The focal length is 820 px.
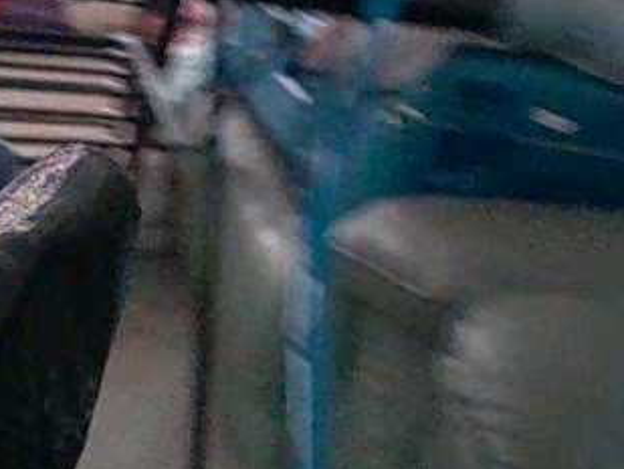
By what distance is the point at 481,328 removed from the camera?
0.598m

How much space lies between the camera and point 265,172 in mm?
1025

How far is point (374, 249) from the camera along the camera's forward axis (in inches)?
28.66

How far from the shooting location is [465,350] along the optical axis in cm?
59.0

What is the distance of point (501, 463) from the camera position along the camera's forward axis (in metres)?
0.523

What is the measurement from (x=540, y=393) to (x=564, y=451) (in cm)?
4.1

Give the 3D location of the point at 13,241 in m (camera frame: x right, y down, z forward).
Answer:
(-0.026, 0.001, 0.072)

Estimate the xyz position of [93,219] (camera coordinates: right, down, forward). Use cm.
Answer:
(-2.2, -0.2, 8.3)

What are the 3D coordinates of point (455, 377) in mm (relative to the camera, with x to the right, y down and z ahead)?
(102, 100, 584)

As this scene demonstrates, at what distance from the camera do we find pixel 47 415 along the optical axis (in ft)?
0.248

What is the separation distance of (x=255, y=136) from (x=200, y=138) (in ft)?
0.830

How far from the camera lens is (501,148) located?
33.14 inches

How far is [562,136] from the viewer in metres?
0.860

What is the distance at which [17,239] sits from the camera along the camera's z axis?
73mm

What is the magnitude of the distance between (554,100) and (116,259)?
32.17 inches
